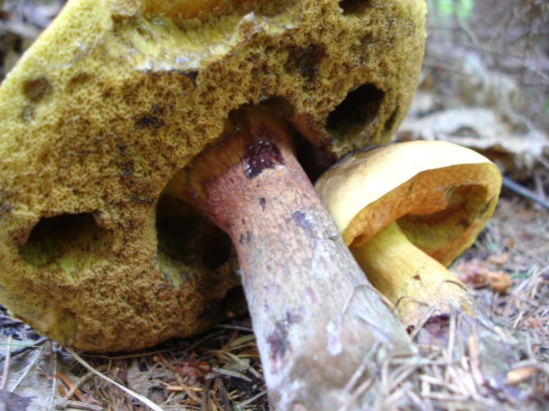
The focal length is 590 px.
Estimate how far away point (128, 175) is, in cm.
13.9
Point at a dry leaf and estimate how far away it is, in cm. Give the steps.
Pixel: (484, 277)
Edges: (456, 269), (511, 284)
Size in pixels = sqrt((511 - 456)^2 + (284 - 269)^2) = 57 px
Real size: about 2.0 cm
Distance = focal length * real size / size in pixels = 590 * 2.0 / 57 = 20.7 cm
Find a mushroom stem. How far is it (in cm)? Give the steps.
Pixel: (410, 276)
Edges: (364, 243), (470, 314)
Size in pixels = sqrt((470 - 364)^2 + (314 - 243)^2) = 128 px
Real size: about 3.3 cm
Distance = focal length * real size / size in pixels = 590 * 3.3 / 128 = 15.2 cm
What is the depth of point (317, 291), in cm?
13.1
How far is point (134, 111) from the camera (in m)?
0.13
